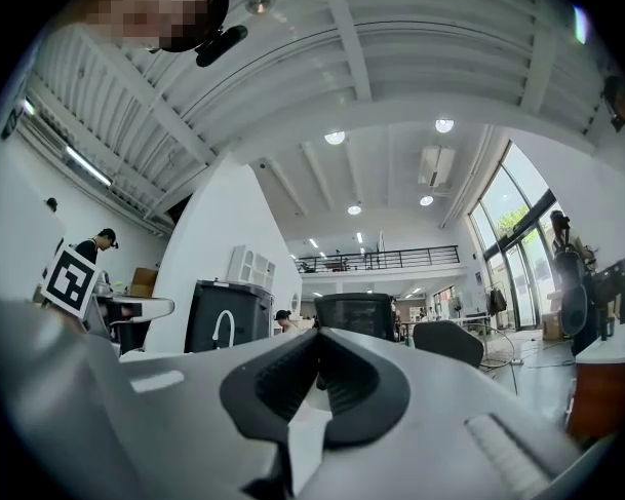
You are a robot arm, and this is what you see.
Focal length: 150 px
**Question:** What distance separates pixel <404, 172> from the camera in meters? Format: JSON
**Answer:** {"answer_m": 4.69}

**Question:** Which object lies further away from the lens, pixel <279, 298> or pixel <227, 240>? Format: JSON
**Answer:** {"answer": "pixel <279, 298>"}

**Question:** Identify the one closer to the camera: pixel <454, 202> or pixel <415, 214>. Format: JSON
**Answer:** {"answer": "pixel <454, 202>"}

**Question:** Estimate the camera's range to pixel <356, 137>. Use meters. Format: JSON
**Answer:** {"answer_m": 4.02}

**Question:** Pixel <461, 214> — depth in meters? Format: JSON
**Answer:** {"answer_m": 4.56}

